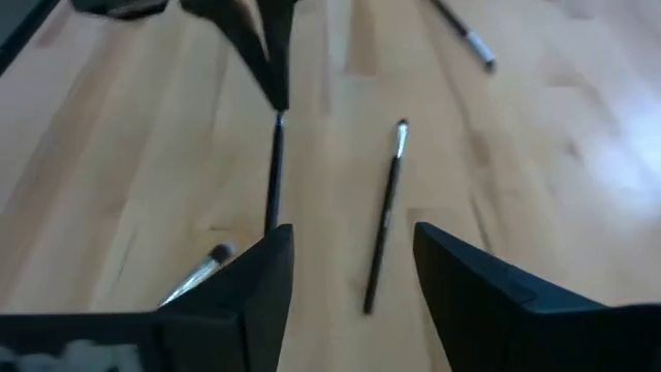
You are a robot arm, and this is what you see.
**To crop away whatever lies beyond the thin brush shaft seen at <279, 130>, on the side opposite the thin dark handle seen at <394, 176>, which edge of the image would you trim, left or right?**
left

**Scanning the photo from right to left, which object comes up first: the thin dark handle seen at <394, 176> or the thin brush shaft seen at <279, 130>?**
the thin dark handle

